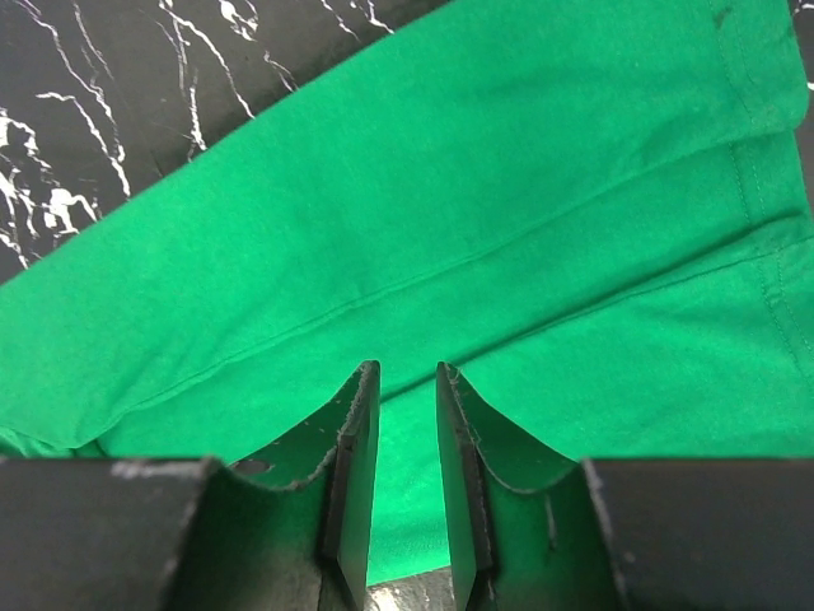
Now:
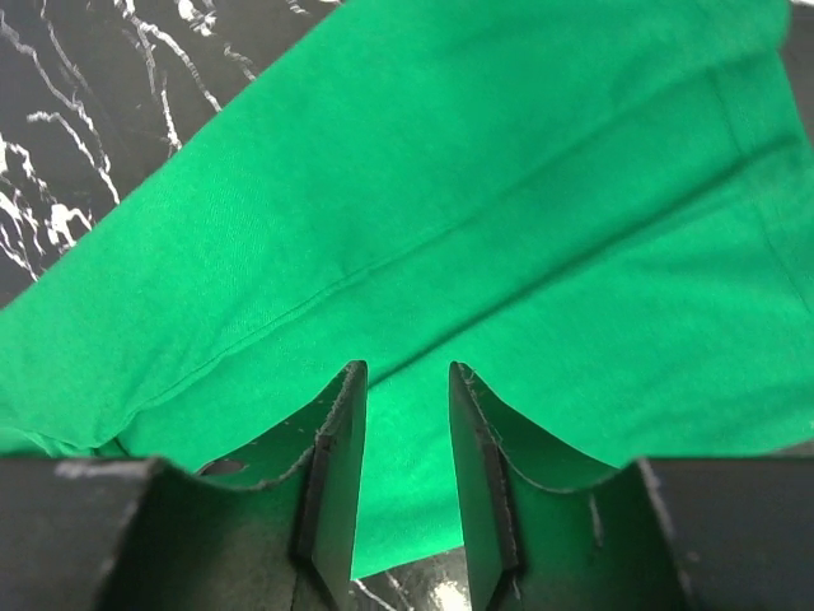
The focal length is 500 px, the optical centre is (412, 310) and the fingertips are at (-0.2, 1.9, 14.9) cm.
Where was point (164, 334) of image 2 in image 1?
[163, 336]
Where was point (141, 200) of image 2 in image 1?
[155, 199]
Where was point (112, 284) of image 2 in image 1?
[111, 281]
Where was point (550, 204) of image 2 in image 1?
[570, 246]
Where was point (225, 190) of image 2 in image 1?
[247, 198]
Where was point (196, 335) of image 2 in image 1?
[197, 340]
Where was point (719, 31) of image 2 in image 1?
[746, 109]
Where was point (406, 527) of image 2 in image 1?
[395, 546]
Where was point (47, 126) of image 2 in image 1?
[59, 107]
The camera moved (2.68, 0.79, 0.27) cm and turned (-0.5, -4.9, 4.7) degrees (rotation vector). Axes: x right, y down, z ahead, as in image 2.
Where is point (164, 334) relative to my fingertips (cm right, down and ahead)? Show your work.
Match in image 1: (163, 336)
Lens distortion: small
Without the rotation = (163, 336) rotated by (0.5, 4.9, -4.7) degrees = (217, 349)
Shift in x = 217 - 164 = 53 px
Pixels from centre = 217 - 412 = -195 px
Depth = (focal length * move right - pixels from centre * move ahead) / shift = (500 * 2.68 - (-195) * 0.27) / 53 = (1340 - (-52.65)) / 53 = 1392.65 / 53 = 26.3 cm
Right of the camera = (x - centre x) * depth / focal length = (164 - 412) * 26.3 / 500 = -13.0 cm
Down from the camera = (y - centre y) * depth / focal length = (334 - 310) * 26.3 / 500 = 1.3 cm
Offset = (right, down, depth) - fingertips = (-13.0, 1.3, 26.3) - (-0.2, 1.9, 14.9) = (-12.8, -0.6, 11.4) cm
Between the fingers? no
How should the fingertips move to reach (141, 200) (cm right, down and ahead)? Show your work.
Match in image 1: (155, 199)
Lens distortion: small
Without the rotation = (155, 199) rotated by (0.5, 4.9, -4.7) degrees = (199, 218)
Shift in x = 199 - 141 = 58 px
Pixels from centre = 199 - 412 = -213 px
Depth = (focal length * move right - pixels from centre * move ahead) / shift = (500 * 2.68 - (-213) * 0.27) / 58 = (1340 - (-57.51)) / 58 = 1397.51 / 58 = 24.1 cm
Right of the camera ~ -13.2 cm
Down from the camera ~ -5.4 cm
Offset = (right, down, depth) - fingertips = (-13.2, -5.4, 24.1) - (-0.2, 1.9, 14.9) = (-13.0, -7.3, 9.2) cm
Between the fingers? no
